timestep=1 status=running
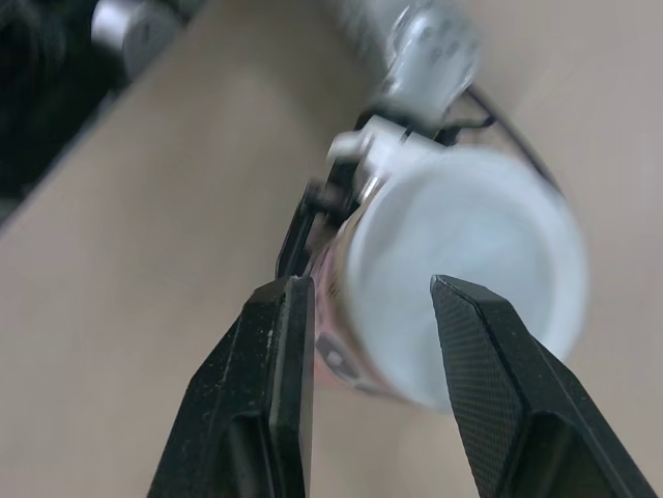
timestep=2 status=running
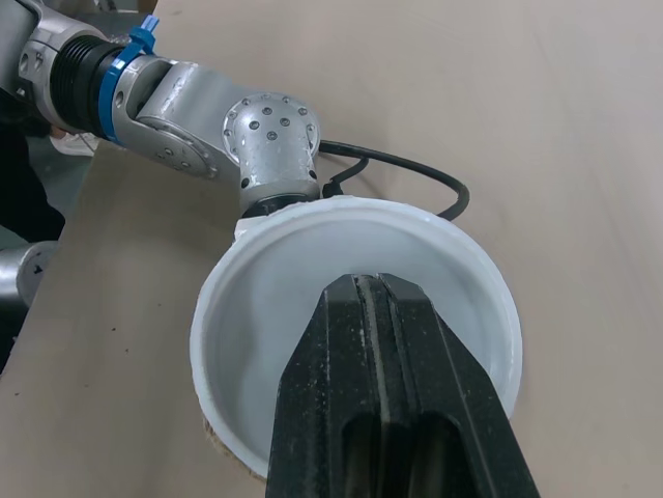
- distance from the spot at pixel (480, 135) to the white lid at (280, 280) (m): 0.270
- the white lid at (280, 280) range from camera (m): 0.100
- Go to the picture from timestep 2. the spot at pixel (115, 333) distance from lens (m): 0.226
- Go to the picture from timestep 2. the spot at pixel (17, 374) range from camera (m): 0.213
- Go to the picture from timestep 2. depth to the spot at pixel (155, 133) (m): 0.221
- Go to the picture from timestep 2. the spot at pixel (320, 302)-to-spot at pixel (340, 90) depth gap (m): 0.256
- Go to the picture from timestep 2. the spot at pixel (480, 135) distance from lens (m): 0.316
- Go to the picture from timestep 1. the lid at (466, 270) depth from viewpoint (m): 0.105
